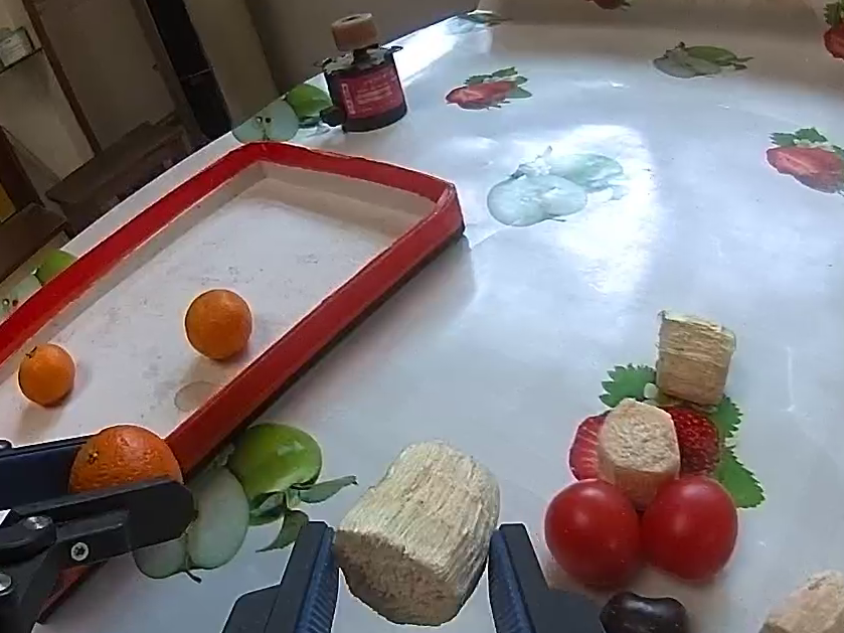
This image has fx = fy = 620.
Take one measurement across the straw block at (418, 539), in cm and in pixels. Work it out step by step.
Actual span ≈ 3.7 cm
Opposite edges: (370, 607), (476, 461)
Span in the image = √((476 - 370)² + (607 - 461)²) = 180 px
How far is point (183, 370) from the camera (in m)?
0.311
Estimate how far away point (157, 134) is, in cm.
155.7
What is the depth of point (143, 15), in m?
1.651
